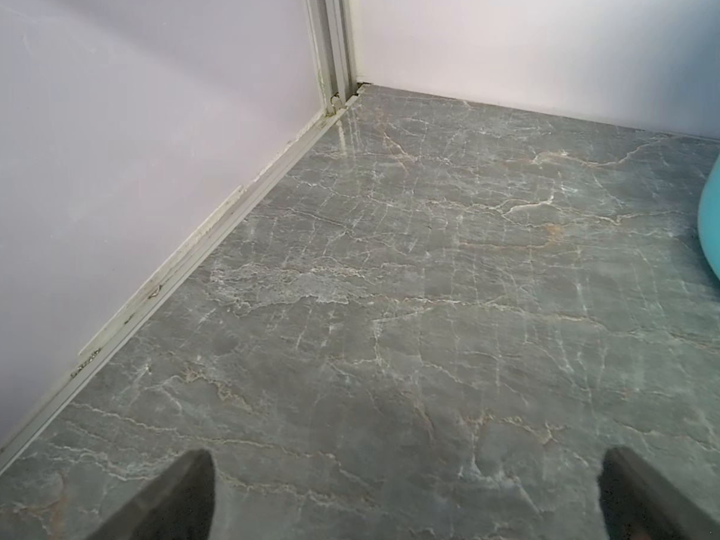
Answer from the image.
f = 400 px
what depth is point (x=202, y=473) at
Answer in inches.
3.9 inches.
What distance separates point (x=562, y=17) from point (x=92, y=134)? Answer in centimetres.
39.0 centimetres.
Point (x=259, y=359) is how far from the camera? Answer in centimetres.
23.7 centimetres.
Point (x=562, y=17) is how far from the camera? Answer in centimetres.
34.3 centimetres.
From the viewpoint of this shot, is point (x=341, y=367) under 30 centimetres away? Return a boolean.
True
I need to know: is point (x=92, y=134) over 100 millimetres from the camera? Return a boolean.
True
